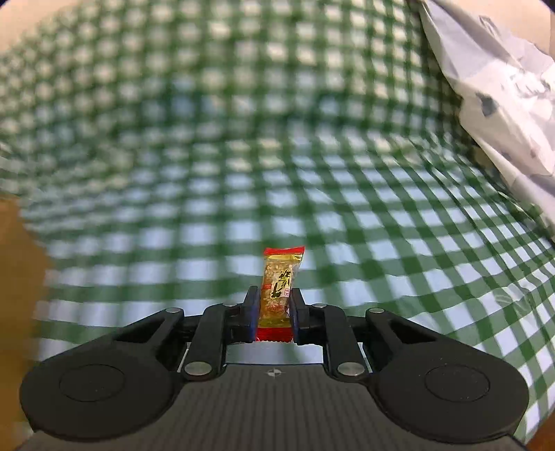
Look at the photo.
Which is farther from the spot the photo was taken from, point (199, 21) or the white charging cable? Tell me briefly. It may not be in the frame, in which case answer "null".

null

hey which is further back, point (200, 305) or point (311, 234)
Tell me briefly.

Point (311, 234) is further away.

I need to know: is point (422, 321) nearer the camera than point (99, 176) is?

Yes.

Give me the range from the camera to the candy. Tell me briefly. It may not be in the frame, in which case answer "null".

That's 13.5 cm.

